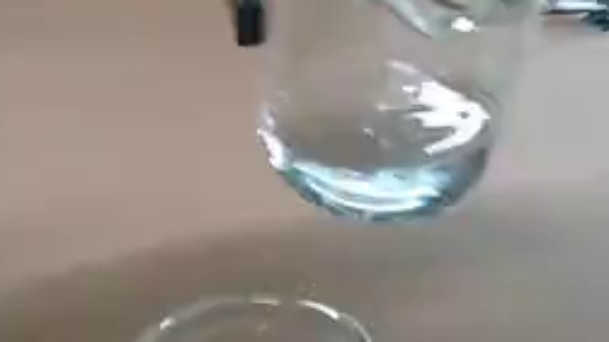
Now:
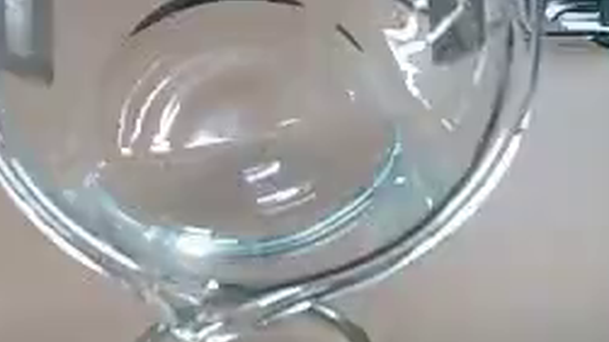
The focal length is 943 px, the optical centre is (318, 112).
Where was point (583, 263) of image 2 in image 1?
[540, 222]
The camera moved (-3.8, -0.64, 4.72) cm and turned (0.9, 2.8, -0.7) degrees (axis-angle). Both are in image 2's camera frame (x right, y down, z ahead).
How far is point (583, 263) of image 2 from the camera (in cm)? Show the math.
Match in image 1: (540, 222)
Lens distortion: small
Without the rotation = (540, 222) rotated by (-0.9, -2.8, 0.7) degrees = (491, 238)
Shift in x = 491 − 583 = -92 px
Pixels from centre = 491 − 318 = 173 px
Depth = (focal length × move right − pixels from centre × move ahead) / shift = (943 × (-3.8) − 173 × 4.72) / (-92) = (-3583.4 − 816.56) / (-92) = -4399.96 / (-92) = 47.8 cm
